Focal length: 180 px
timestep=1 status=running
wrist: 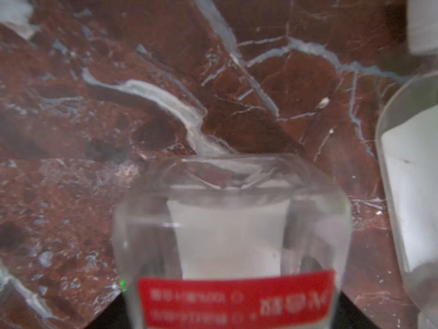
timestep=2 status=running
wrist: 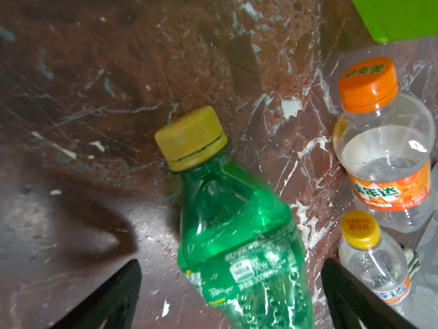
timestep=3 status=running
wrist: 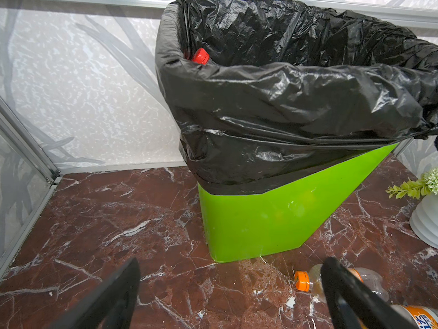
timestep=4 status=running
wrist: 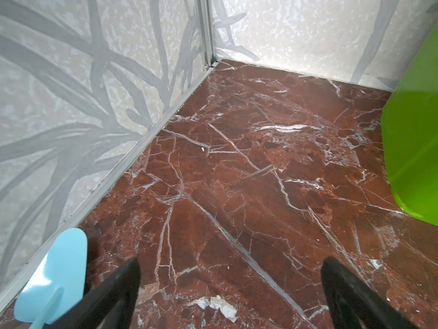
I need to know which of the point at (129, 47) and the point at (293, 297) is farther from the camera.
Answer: The point at (129, 47)
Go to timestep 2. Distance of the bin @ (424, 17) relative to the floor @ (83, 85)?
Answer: Approximately 8.4 inches
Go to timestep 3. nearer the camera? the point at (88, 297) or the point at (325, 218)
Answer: The point at (88, 297)
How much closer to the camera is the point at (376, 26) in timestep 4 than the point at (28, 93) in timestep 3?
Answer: 3.6 inches
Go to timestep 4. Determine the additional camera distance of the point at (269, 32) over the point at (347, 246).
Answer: Approximately 8.9 inches
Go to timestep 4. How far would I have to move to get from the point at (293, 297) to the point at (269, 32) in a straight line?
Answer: Approximately 19.9 inches
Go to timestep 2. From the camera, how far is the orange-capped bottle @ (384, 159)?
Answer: Approximately 4.6 inches
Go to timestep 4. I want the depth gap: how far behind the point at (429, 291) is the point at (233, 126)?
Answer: Approximately 6.7 inches
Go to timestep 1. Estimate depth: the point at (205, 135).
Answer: Approximately 3.2 inches
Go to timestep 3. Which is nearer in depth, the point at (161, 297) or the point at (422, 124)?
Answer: The point at (422, 124)
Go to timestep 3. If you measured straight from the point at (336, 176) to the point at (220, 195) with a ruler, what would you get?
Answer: Approximately 5.9 inches
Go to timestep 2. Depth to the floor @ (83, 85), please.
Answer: Approximately 3.2 inches
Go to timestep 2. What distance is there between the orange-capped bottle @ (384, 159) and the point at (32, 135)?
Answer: Approximately 7.5 inches
